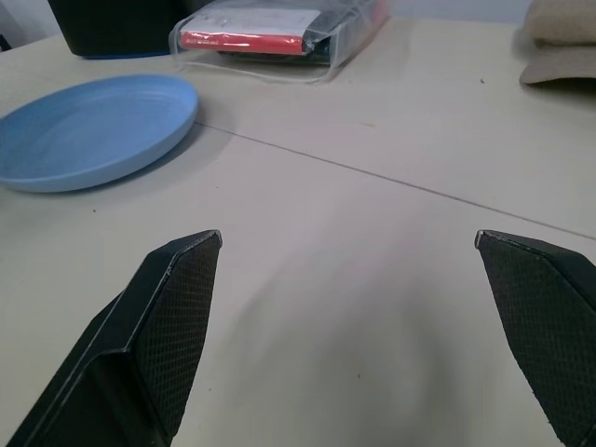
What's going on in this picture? Two dark gripper jaws reach over a pale tabletop, with a blue plate on the left, a clear bag holding something red and white at the back, and a tan item in the far right corner.
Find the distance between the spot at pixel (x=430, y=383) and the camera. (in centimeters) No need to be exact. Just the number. 15
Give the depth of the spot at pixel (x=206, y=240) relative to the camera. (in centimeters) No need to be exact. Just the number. 9
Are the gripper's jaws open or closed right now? They're open.
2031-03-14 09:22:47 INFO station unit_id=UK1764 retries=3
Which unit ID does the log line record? UK1764
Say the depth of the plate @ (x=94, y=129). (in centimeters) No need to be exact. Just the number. 36
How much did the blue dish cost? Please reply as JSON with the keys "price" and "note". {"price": null, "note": "The photo can't show what the dish cost."}
